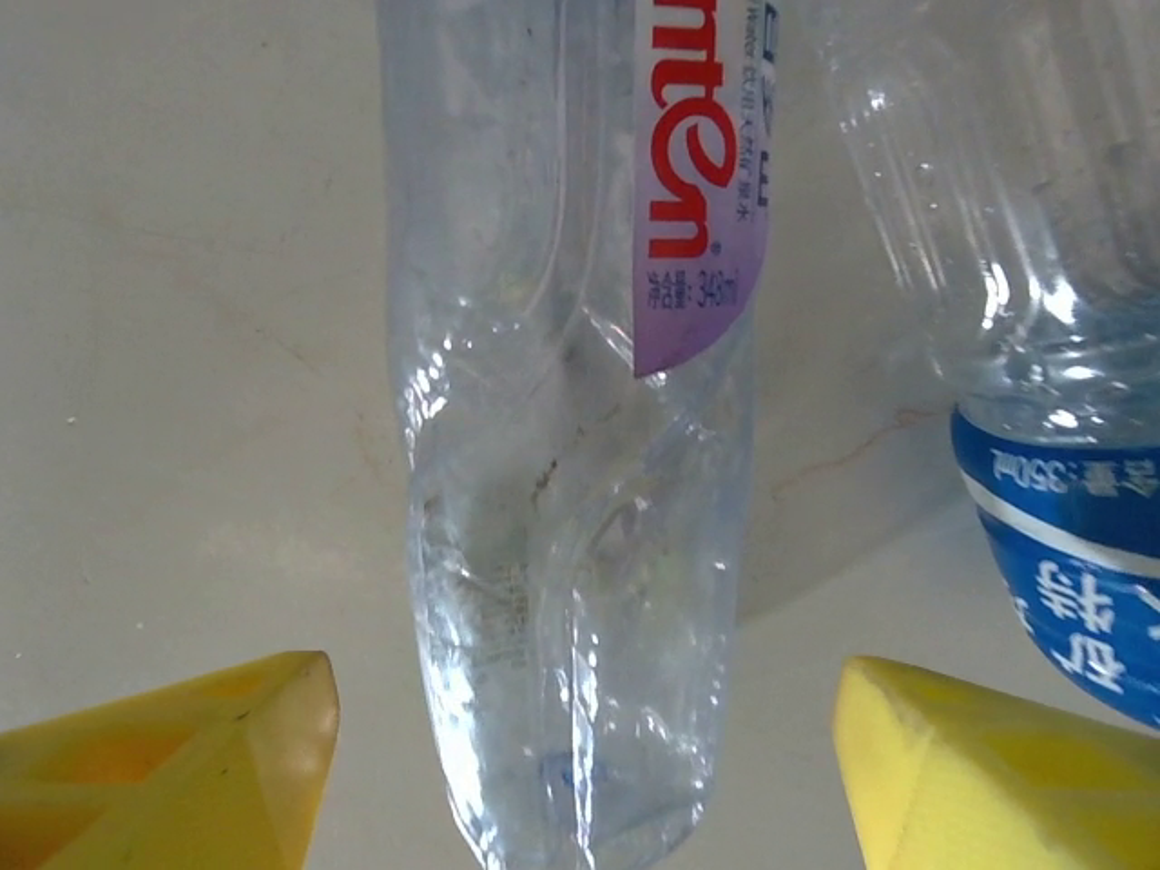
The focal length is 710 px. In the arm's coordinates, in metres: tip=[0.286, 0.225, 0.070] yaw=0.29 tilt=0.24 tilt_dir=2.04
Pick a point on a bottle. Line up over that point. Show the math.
Bottle: at (564, 470)
Where the gripper would land: (589, 650)
Error right in the image: about -0.004 m
Error up in the image: about 0.028 m
Image right, in the arm's axes = (cos(yaw), sin(yaw)) = (cos(0.29), sin(0.29)) = (0.958, 0.286)
Image up, in the arm's axes = (-sin(yaw), cos(yaw)) = (-0.286, 0.958)
Move = error right * image right + error up * image up = -0.004 * (0.958, 0.286) + 0.028 * (-0.286, 0.958) = (-0.012, 0.026) m
Target = tip + move = (0.286, 0.225) + (-0.012, 0.026) = (0.274, 0.251) m
Length of the move = sqrt((-0.012)^2 + 0.026^2) = 0.029 m
Lined up to begin with (within 0.02 m)? 0.029 >= 0.02, so no
